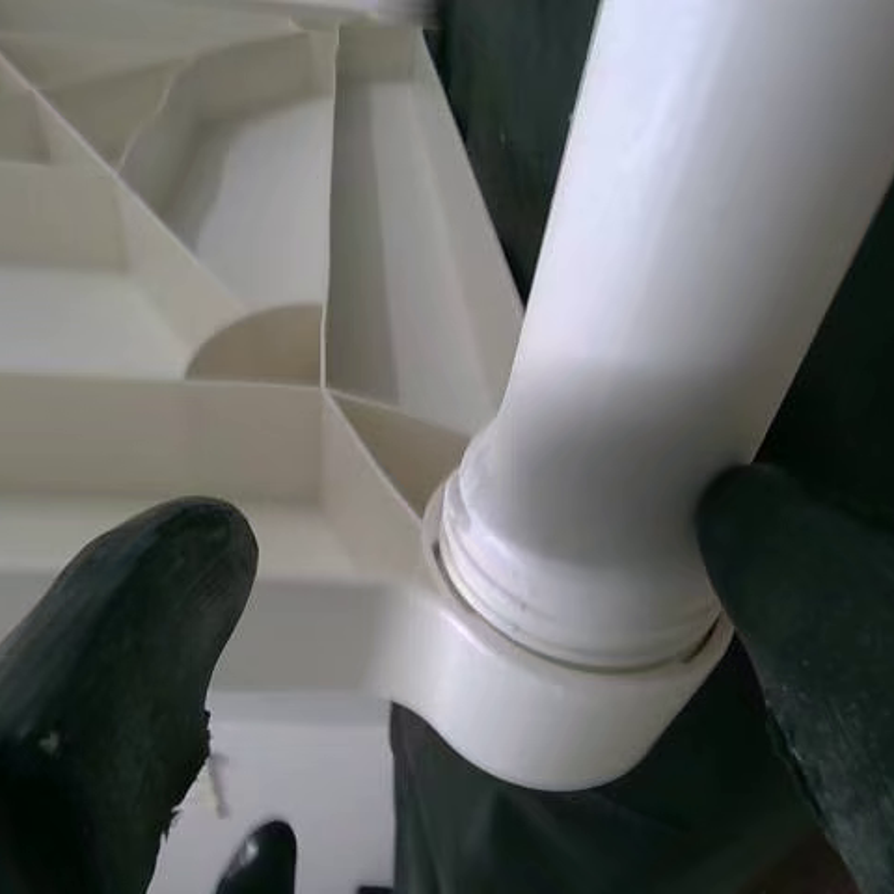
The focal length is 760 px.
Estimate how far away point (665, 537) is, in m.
0.102
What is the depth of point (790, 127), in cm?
7.6
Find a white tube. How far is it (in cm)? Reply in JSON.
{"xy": [740, 135], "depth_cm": 7.7}
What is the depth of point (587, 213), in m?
0.086
